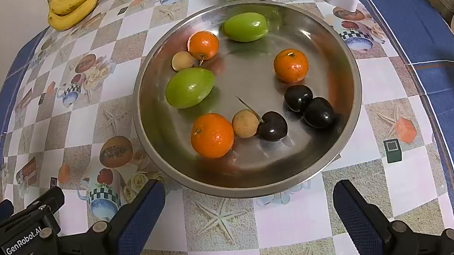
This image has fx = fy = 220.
Input: I'm curious how wide the tan fruit at x=245, y=122 is. Report lengths in inches.
Output: 0.9 inches
Input: Tell me if the green fruit at x=191, y=85 would slide into a 1 inch opening without touching the sides. True or false?
Output: false
Input: Estimate the true distance between the metal bowl at x=257, y=166 and the green fruit at x=191, y=85. Report lengths in inches.
Output: 4.0 inches
